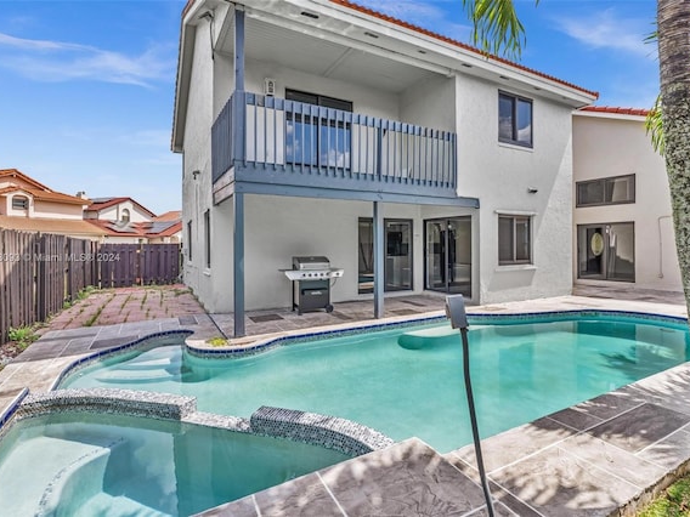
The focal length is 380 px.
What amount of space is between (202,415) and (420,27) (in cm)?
952

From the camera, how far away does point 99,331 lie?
824cm

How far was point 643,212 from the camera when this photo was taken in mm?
14006

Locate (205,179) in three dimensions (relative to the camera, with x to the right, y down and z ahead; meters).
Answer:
(-4.05, -2.32, 11.12)

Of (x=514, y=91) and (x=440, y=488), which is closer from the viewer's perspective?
(x=440, y=488)

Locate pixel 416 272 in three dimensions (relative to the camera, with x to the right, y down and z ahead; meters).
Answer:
(2.50, 0.49, 13.19)

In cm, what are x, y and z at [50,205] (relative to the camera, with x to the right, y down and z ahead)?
(-2142, -385, 2801)

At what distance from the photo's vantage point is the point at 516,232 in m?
12.2

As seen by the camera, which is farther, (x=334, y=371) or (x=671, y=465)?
(x=334, y=371)

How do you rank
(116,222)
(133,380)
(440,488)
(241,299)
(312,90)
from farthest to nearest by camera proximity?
(116,222) → (312,90) → (241,299) → (133,380) → (440,488)

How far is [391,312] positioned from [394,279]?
10.2ft

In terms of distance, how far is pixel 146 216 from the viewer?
4379cm

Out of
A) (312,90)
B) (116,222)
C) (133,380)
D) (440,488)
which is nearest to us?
(440,488)

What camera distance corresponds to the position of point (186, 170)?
624 inches

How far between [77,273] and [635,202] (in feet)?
68.5

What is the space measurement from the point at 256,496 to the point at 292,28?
28.0 feet

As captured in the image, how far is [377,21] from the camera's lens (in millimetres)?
8415

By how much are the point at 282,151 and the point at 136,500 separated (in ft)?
22.1

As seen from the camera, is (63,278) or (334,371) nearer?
(334,371)

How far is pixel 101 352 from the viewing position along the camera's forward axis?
6.85 meters

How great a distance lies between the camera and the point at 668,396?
167 inches

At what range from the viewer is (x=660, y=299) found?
1199 cm

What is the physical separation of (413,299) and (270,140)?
674 centimetres
